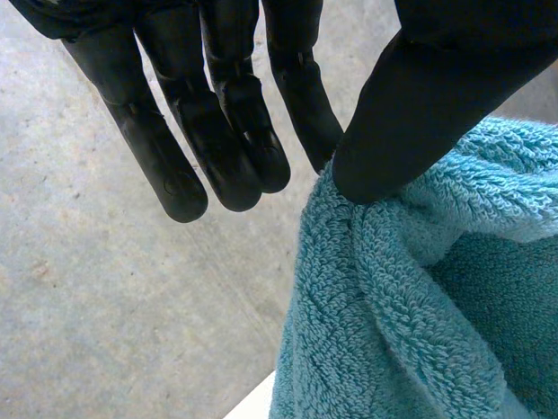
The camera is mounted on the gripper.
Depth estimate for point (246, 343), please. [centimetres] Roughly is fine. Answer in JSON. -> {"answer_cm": 69}
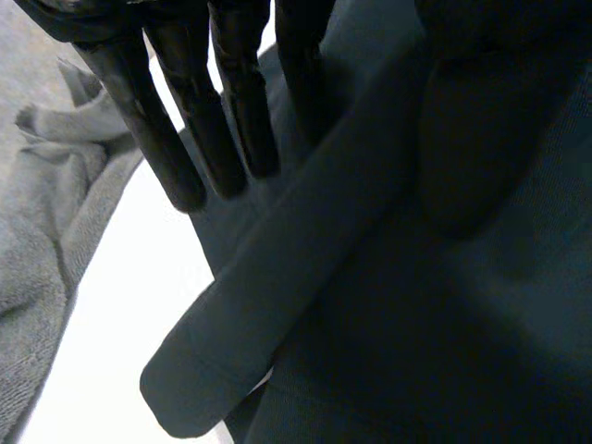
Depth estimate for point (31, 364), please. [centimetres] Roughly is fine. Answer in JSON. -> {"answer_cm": 25}
